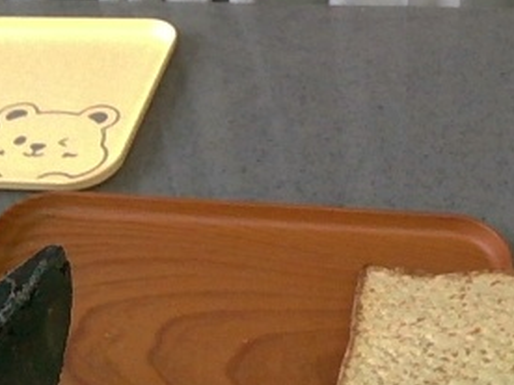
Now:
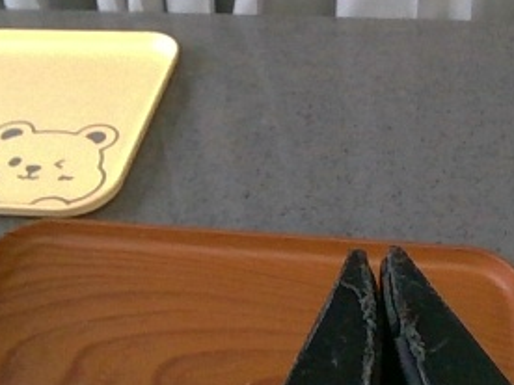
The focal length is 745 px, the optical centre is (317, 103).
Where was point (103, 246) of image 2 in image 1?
[106, 217]
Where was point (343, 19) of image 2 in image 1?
[336, 7]
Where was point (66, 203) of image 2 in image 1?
[70, 178]
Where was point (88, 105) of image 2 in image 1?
[90, 87]
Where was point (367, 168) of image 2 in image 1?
[359, 145]
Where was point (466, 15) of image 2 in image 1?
[455, 2]
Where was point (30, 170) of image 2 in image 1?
[35, 148]
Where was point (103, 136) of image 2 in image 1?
[105, 116]
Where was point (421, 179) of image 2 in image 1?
[411, 155]
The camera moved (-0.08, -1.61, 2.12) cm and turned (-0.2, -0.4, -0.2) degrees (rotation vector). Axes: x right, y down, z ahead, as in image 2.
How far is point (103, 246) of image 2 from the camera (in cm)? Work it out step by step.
Same point in image 1: (106, 217)
Lens distortion: small
With the camera's turn undone = (106, 217) rotated by (0.2, 0.4, 0.2) degrees = (111, 213)
Parallax in y = 213 - 246 = -33 px
Pixels from centre = 213 - 103 = 110 px
Depth = (focal length * move down - pixels from centre * move ahead) / parallax = (745 * (-1.61) - 110 * 2.12) / (-33) = (-1199.45 - 233.2) / (-33) = -1432.65 / (-33) = 43.4 cm
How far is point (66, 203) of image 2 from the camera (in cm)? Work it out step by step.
Same point in image 1: (70, 178)
Lens distortion: small
With the camera's turn undone = (70, 178) rotated by (0.2, 0.4, 0.2) degrees = (76, 174)
Parallax in y = 174 - 203 = -29 px
Pixels from centre = 174 - 103 = 71 px
Depth = (focal length * move down - pixels from centre * move ahead) / parallax = (745 * (-1.61) - 71 * 2.12) / (-29) = (-1199.45 - 150.52) / (-29) = -1349.97 / (-29) = 46.6 cm
